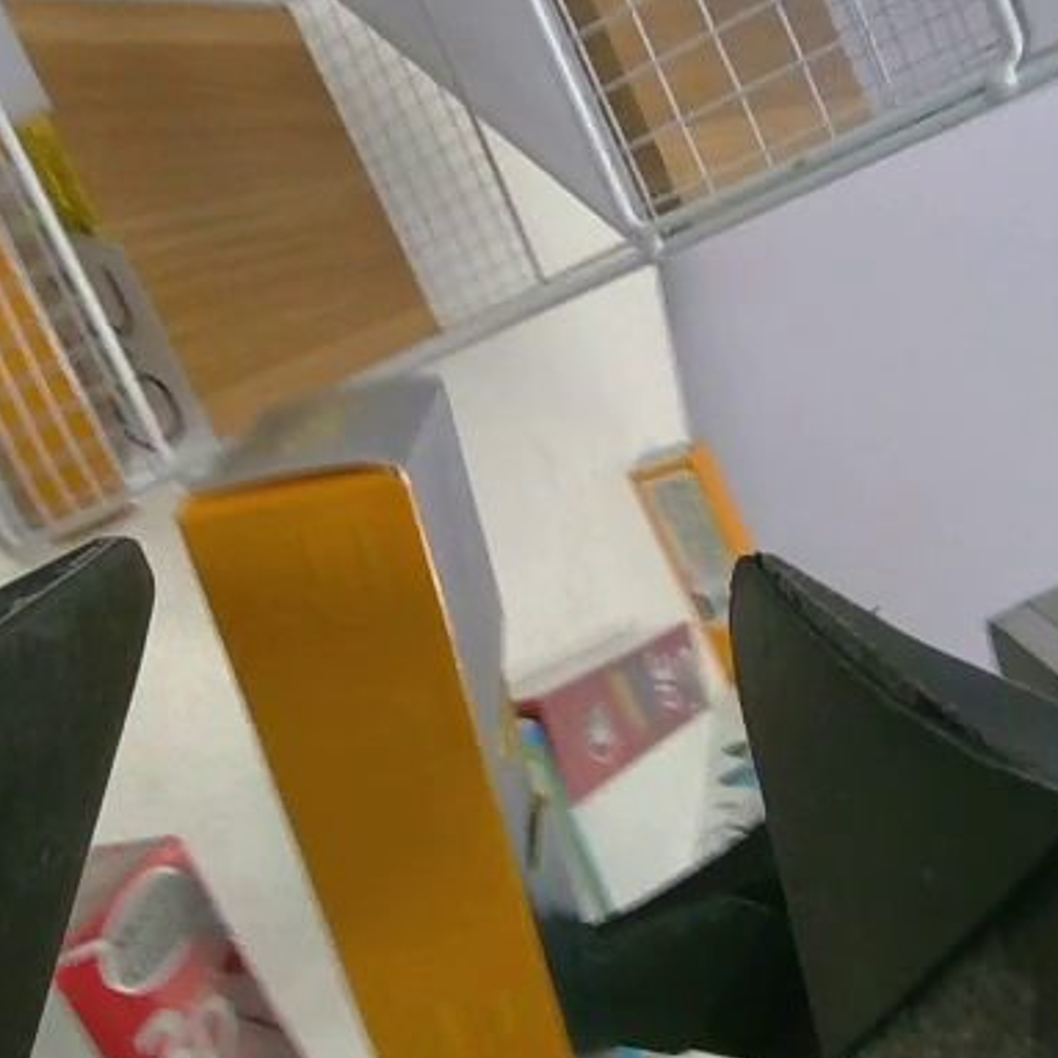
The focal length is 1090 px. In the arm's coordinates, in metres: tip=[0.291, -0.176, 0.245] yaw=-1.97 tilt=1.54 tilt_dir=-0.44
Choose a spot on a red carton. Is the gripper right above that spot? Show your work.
Red carton: pixel (161, 995)
Going straight down, the gripper lands at: (250, 641)
Error right in the image: about 0.113 m, after correcting for the viewing angle (in raw pixels, the point is left of the landing spot)
Error up in the image: about -0.022 m
Image right, in the arm's axes = (cos(yaw), sin(yaw)) = (cos(-1.97), sin(-1.97)) = (-0.389, -0.921)
Image up, in the arm's axes = (-sin(yaw), cos(yaw)) = (0.921, -0.389)
Move = error right * image right + error up * image up = 0.113 * (-0.389, -0.921) + (-0.022) * (0.921, -0.389) = (-0.064, -0.096) m
Target = tip + move = (0.291, -0.176) + (-0.064, -0.096) = (0.227, -0.272) m
Length of the move = sqrt((-0.064)^2 + (-0.096)^2) = 0.115 m
Lined up (within 0.02 m)? 0.115 >= 0.02, so no
